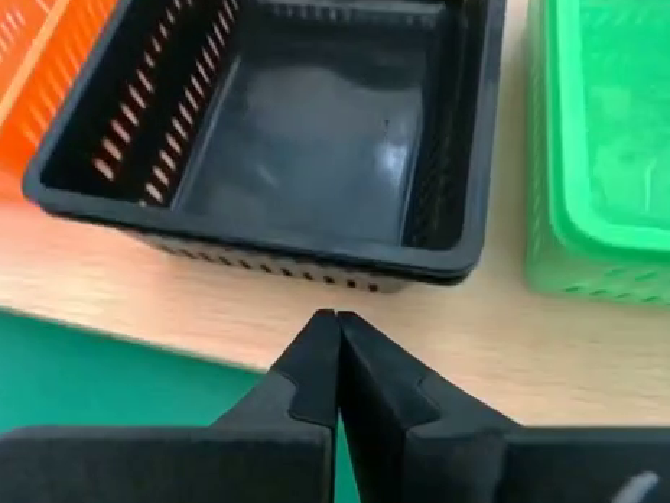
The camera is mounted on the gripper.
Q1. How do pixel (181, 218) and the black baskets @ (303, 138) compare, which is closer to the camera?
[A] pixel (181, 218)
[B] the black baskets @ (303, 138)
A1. [A]

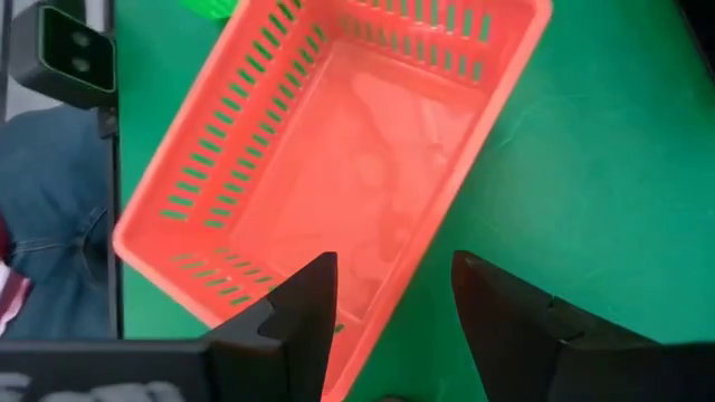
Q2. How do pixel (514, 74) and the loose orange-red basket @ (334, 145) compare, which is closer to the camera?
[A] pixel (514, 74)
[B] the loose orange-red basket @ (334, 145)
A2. [A]

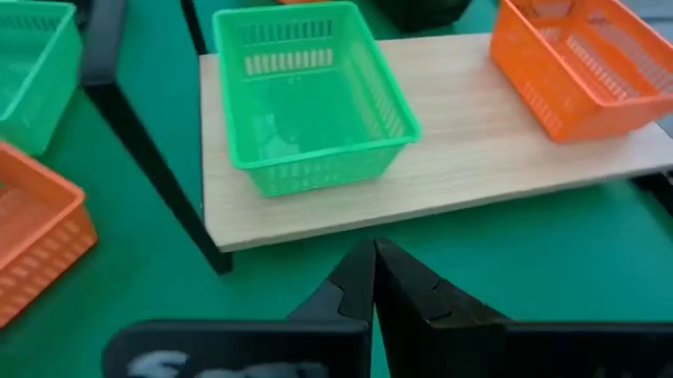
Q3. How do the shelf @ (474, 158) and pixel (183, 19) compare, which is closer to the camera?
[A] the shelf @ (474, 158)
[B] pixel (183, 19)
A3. [A]

